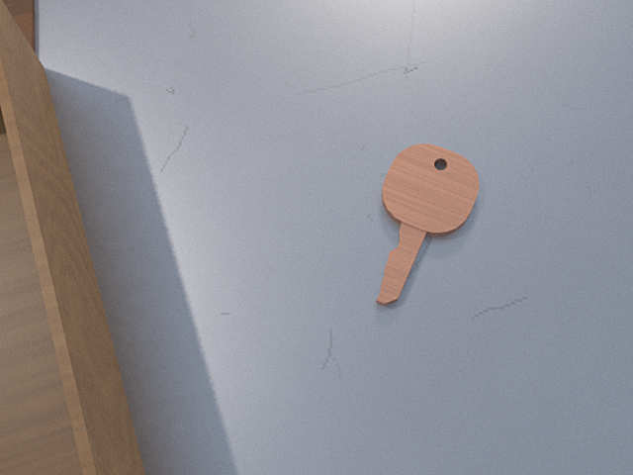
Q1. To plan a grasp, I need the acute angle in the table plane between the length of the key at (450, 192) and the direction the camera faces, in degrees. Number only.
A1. 29

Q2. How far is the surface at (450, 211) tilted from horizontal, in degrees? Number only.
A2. 0

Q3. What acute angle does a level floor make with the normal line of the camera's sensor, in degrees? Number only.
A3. 70

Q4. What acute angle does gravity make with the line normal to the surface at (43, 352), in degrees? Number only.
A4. 0

